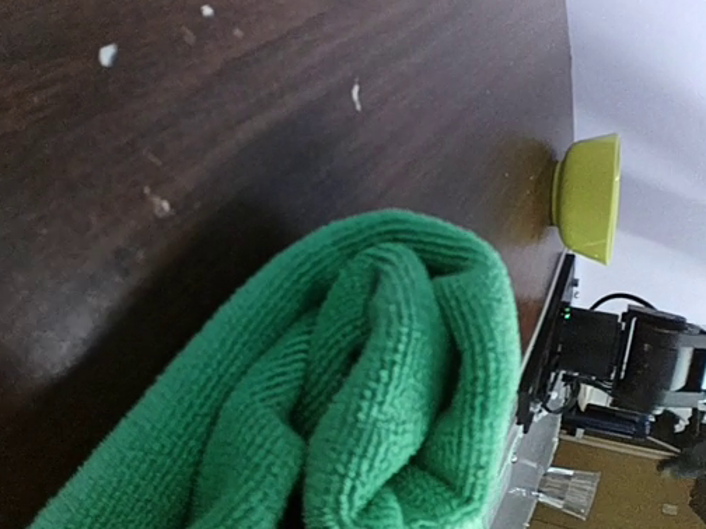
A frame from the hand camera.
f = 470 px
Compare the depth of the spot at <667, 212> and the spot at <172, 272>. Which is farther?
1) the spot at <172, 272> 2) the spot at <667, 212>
2) the spot at <667, 212>
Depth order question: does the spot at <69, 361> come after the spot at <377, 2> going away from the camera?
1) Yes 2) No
2) No
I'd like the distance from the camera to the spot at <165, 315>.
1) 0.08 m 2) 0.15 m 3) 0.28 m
1) 0.08 m
